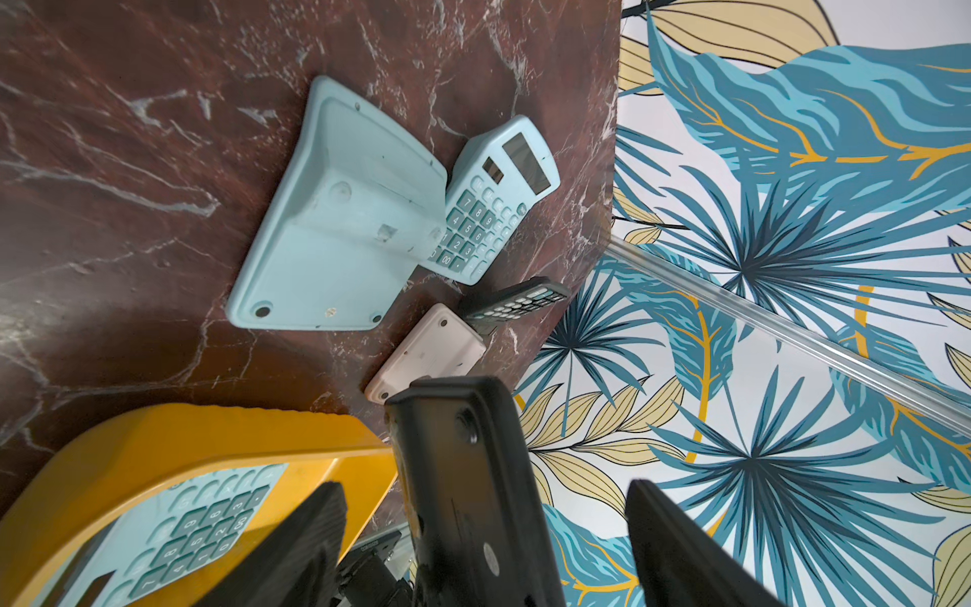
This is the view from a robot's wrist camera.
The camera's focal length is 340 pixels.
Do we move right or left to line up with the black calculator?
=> right
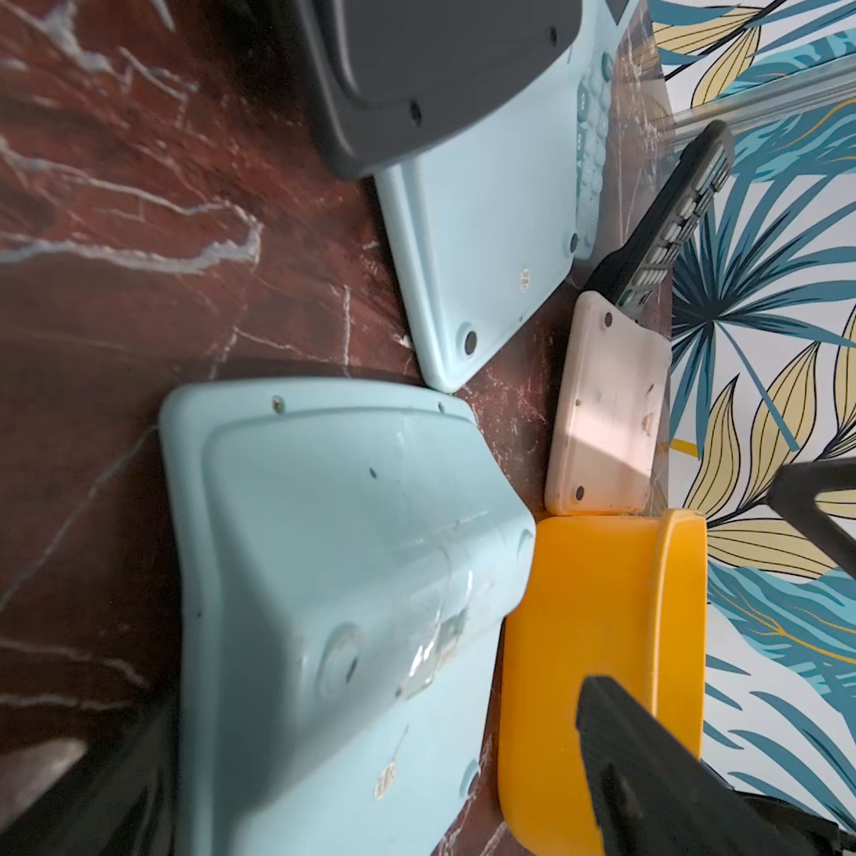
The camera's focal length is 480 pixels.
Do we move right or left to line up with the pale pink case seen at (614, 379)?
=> right
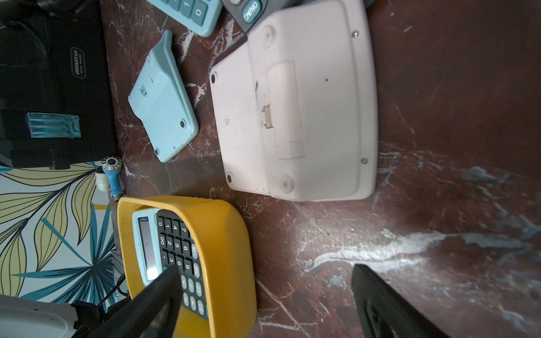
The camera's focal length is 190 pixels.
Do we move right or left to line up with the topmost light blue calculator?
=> left
